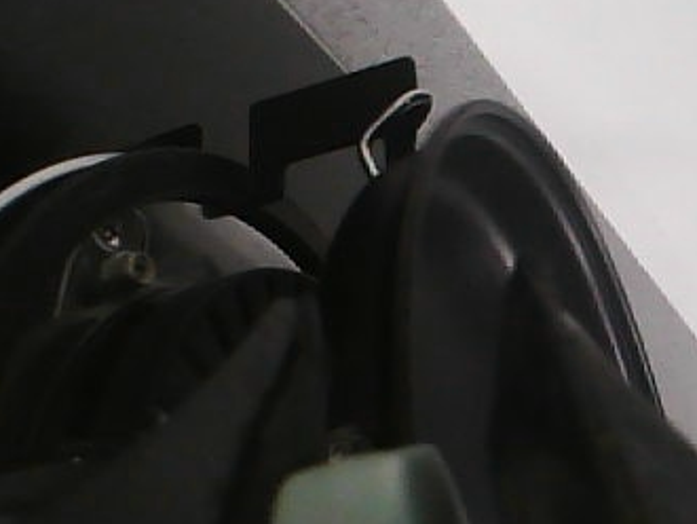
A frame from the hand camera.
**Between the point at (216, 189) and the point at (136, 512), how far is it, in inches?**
7.6 inches

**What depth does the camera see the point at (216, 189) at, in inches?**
10.4 inches

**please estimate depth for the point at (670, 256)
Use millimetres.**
646 millimetres

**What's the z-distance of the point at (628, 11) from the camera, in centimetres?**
46.1 centimetres

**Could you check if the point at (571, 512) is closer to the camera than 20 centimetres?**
yes

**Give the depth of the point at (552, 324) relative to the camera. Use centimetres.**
11.1 centimetres

